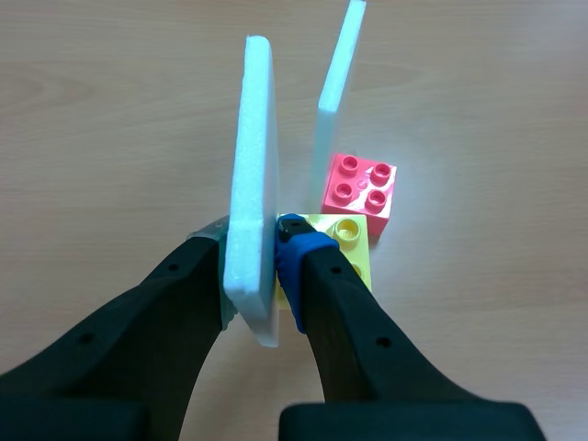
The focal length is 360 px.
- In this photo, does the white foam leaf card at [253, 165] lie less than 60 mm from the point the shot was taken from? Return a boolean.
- False
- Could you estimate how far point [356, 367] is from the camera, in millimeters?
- 60 mm
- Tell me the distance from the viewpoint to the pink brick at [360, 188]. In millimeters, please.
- 178 mm
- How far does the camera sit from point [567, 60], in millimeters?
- 268 mm
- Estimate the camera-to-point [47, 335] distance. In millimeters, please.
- 163 mm
